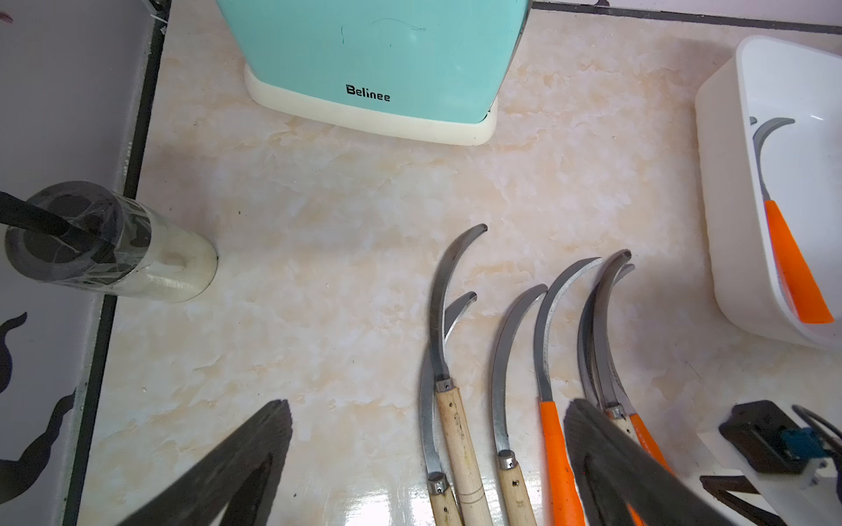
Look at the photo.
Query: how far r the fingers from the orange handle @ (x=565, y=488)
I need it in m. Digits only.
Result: 0.259
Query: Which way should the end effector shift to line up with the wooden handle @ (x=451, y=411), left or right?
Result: right
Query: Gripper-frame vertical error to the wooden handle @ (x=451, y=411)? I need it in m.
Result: down by 0.151
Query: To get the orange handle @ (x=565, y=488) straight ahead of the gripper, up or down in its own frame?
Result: down
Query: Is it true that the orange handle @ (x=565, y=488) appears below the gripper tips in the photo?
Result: yes
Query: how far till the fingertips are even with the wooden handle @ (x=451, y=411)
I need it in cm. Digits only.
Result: 11.2
